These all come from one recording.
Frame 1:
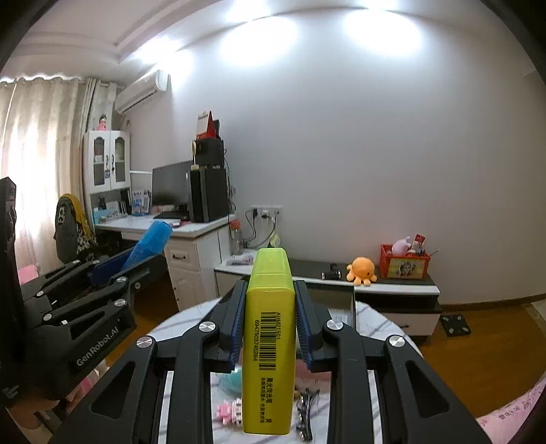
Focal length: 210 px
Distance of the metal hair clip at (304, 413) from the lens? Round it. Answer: approximately 0.21 m
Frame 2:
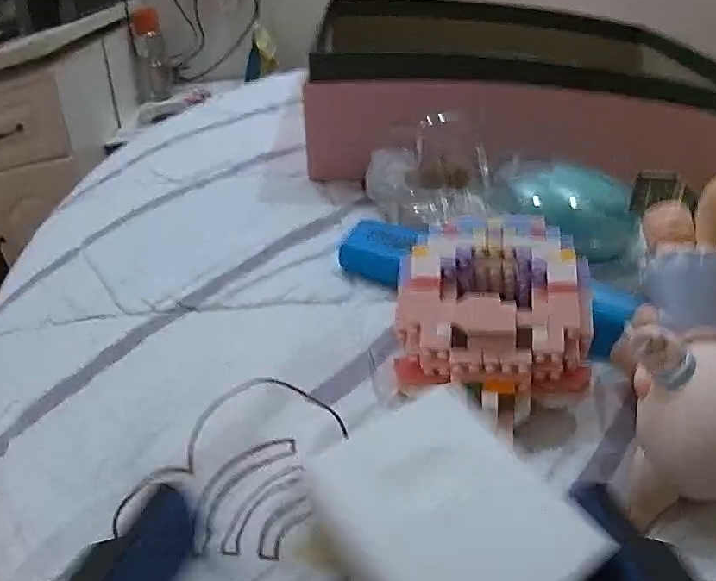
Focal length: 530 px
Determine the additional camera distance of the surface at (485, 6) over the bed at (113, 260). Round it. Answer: approximately 0.20 m
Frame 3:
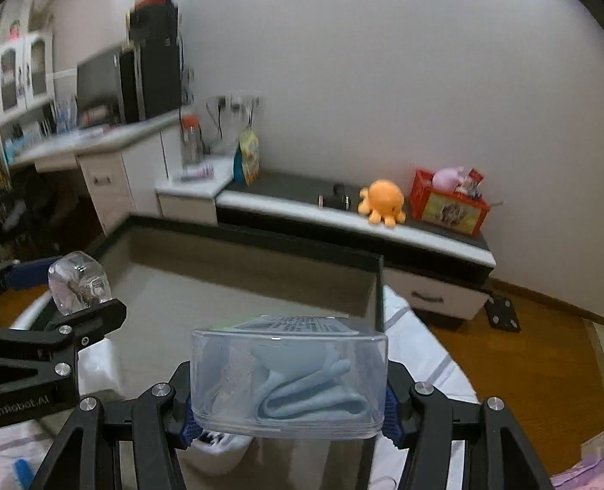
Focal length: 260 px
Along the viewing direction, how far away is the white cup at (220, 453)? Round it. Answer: approximately 0.10 m
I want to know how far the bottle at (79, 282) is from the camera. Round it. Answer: approximately 0.13 m
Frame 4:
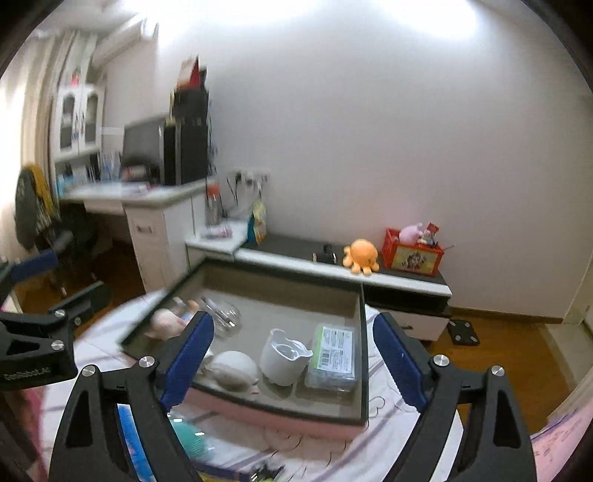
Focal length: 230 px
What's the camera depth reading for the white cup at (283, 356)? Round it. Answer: approximately 0.23 m
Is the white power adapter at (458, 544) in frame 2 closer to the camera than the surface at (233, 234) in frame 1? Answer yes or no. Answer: yes
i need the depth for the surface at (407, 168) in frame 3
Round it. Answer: approximately 1.11 m
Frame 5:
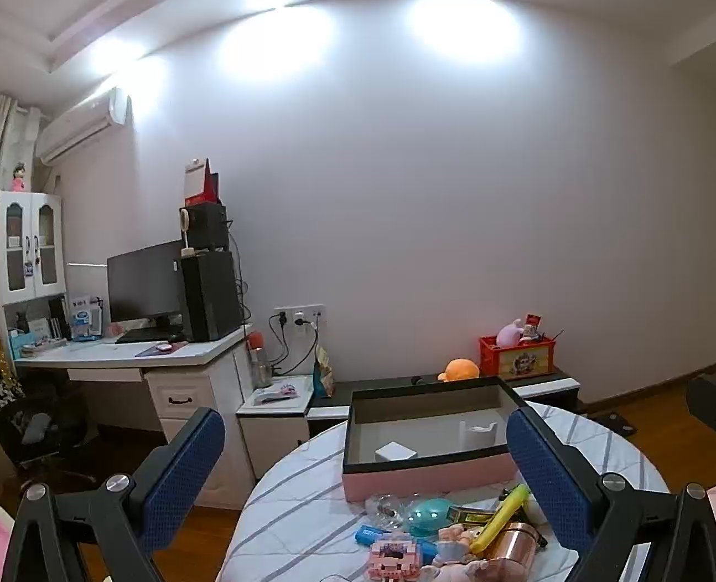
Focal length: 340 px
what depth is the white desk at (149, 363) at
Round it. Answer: approximately 1.10 m
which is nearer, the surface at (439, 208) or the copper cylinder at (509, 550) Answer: the copper cylinder at (509, 550)
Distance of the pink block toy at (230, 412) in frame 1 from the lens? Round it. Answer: approximately 0.20 m
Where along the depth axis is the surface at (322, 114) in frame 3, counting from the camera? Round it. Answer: approximately 1.06 m
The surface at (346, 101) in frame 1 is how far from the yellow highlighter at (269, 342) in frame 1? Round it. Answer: approximately 1.53 m
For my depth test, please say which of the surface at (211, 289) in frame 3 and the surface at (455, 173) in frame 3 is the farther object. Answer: the surface at (455, 173) in frame 3
